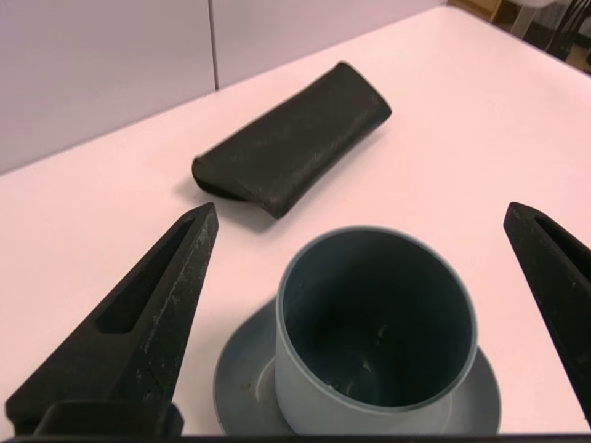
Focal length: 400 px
distance from the black pouch near (295, 138) to point (98, 329)? Measure in inches. Just the number. Answer: 9.8
Distance of the dish near (242, 384) from the lens? Measure in inches. Just the number. Answer: 8.3
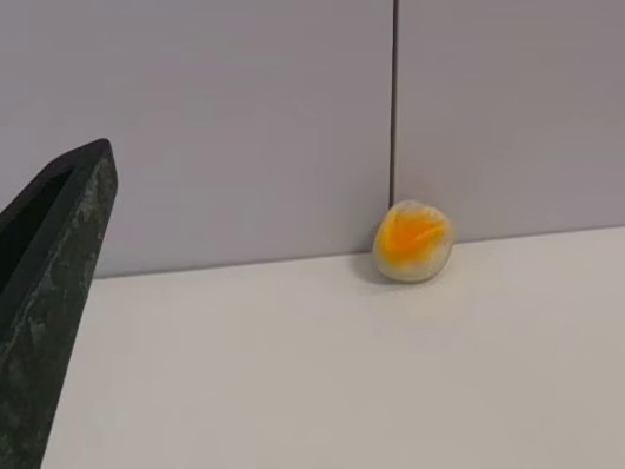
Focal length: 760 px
distance from point (148, 110) to point (381, 74)? Measure in inches. Just the number. Answer: 6.8
Distance of the table near (401, 433) from the lens? Measure in inches. Just the number. Answer: 18.2
